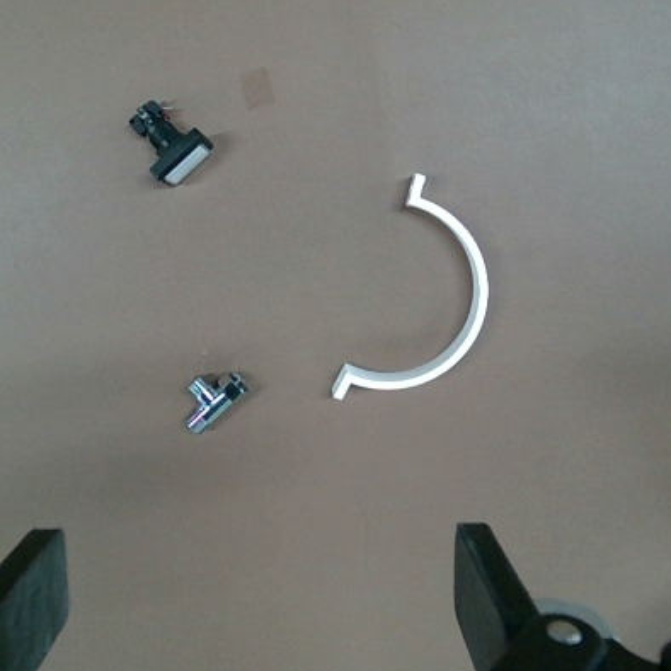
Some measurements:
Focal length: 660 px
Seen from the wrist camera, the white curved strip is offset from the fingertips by 0.051 m right.
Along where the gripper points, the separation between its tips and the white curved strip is 0.377 m.
